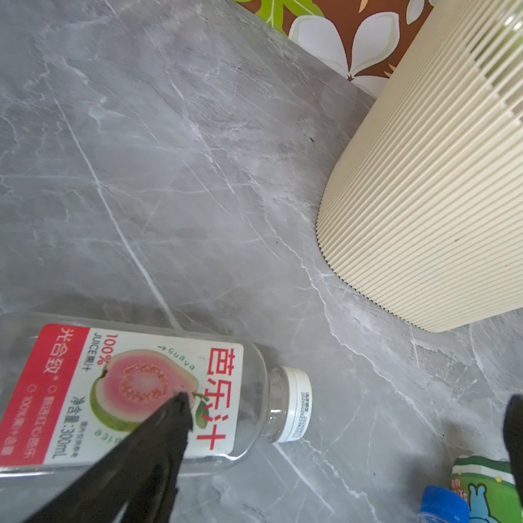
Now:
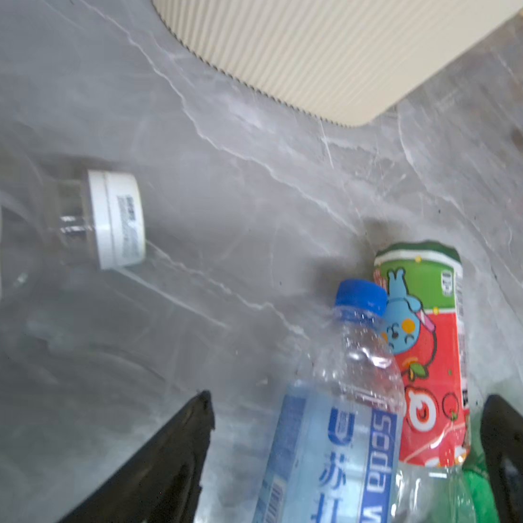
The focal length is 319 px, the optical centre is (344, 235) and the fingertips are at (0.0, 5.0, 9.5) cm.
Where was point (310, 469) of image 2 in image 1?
out of view
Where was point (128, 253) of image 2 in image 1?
[295, 434]
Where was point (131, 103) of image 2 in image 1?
[296, 307]
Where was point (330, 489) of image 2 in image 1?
out of view
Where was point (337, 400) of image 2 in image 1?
out of view
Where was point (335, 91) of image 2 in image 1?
[429, 311]
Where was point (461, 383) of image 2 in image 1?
out of view
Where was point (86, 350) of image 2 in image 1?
[240, 509]
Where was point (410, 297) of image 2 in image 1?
[491, 519]
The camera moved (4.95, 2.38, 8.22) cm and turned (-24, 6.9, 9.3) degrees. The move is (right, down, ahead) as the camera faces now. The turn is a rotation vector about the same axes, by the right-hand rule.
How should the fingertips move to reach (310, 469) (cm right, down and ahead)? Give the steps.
Same point in image 1: out of view, so can't triangulate
Depth ~ 13.9 cm
Right of the camera ~ -1.5 cm
Down from the camera ~ 9.6 cm
Offset = (right, down, depth) - fingertips = (-1.5, 9.6, 13.9) - (0.0, 5.0, 9.5) = (-1.5, 4.6, 4.4) cm
Between the fingers? no
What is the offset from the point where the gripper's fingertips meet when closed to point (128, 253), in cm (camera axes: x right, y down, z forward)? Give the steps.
Same point in image 1: (295, 434)
Lens distortion: small
With the camera's turn undone = (295, 434) rotated by (24, -6.9, -9.3) degrees = (284, 289)
Disparity in x = 284 - 128 = 156 px
Pixels from centre = 284 - 344 = -60 px
Depth = (focal length * move right - pixels from centre * move ahead) / disparity = (319 * 4.95 - (-60) * 8.22) / 156 = (1579.05 - (-493.2)) / 156 = 2072.25 / 156 = 13.3 cm
Right of the camera = (x - centre x) * depth / focal length = (128 - 344) * 13.3 / 319 = -9.0 cm
Down from the camera = (y - centre y) * depth / focal length = (253 - 235) * 13.3 / 319 = 0.8 cm
Offset = (right, down, depth) - fingertips = (-9.0, 0.8, 13.3) - (0.0, 5.0, 9.5) = (-9.0, -4.2, 3.8) cm
Between the fingers? no
